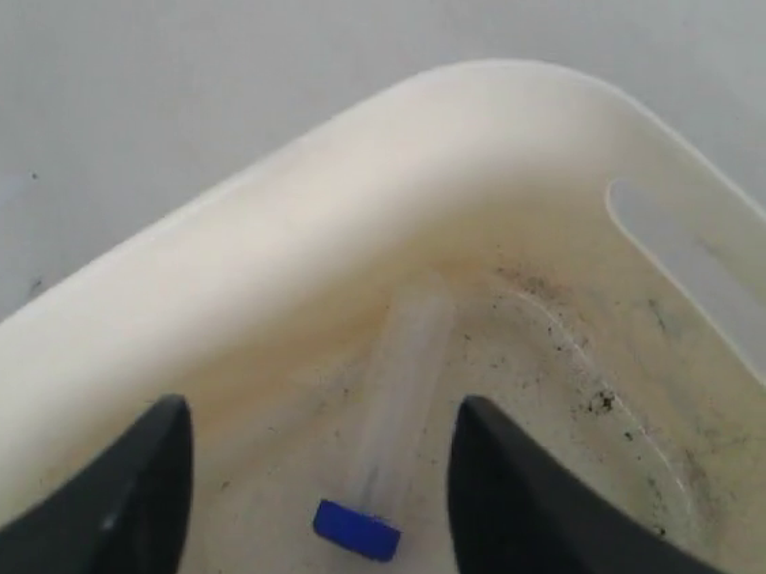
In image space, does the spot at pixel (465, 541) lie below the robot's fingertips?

yep

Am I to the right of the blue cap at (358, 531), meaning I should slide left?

nope

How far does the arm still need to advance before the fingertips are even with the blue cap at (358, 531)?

12.1 centimeters

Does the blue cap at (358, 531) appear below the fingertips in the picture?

yep

